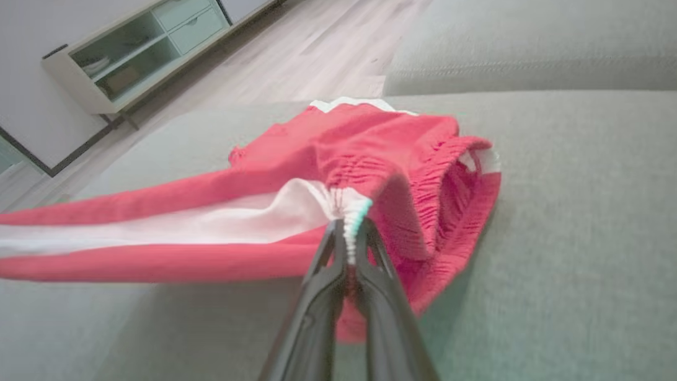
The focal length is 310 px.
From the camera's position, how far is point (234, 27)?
224.3 cm

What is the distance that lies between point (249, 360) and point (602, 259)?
21.9cm

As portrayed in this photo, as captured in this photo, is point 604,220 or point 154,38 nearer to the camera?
point 604,220

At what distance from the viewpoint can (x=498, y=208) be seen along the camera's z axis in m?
0.20

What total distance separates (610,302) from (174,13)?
7.818 feet

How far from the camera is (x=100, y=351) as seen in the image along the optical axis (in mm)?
251

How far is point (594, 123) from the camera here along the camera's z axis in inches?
9.40

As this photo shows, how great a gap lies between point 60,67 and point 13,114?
37.1 cm

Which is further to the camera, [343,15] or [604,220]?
[343,15]

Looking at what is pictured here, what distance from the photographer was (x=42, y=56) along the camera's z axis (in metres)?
1.71

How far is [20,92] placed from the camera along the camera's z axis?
5.420 feet

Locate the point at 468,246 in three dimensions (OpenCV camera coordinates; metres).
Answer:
(0.076, 0.033, 0.175)

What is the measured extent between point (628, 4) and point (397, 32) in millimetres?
1277

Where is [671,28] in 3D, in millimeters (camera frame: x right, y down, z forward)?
(388, -190, 330)

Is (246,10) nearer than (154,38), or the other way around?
(154,38)

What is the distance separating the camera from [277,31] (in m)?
2.34

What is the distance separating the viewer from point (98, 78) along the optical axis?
170.1 cm
